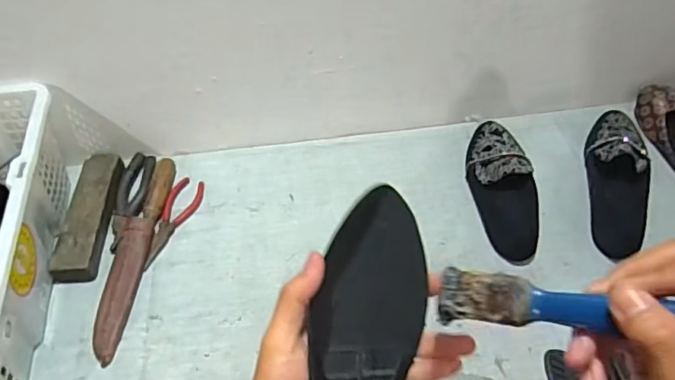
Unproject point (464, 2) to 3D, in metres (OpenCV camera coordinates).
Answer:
(0.164, -0.241, 0.716)

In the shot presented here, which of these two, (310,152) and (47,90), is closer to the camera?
(47,90)

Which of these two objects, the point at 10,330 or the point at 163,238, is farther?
the point at 163,238

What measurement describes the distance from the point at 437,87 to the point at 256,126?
27.7cm

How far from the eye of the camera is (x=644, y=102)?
0.863 meters

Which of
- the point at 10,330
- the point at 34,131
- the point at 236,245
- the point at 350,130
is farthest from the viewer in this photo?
the point at 350,130

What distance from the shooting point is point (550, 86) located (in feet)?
2.825

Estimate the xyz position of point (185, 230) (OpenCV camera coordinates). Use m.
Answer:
(-0.213, 0.057, 0.780)

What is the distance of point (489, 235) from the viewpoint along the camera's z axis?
763 mm

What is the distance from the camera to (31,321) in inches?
25.55

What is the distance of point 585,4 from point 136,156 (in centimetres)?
67.6

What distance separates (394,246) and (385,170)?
0.495 m

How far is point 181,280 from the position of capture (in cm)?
73.0

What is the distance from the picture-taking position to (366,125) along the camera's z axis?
85.4cm

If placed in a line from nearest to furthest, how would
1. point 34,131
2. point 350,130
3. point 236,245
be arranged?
point 34,131 < point 236,245 < point 350,130

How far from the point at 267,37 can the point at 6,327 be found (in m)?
0.457

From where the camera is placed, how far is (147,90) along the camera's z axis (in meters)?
0.784

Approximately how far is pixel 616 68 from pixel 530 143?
18.5cm

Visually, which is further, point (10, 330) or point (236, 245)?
point (236, 245)

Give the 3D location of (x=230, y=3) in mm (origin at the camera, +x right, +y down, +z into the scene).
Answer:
(-132, -231, 691)

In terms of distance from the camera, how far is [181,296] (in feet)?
2.350

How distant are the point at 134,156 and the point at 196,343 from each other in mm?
317

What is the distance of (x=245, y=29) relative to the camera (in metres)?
0.723
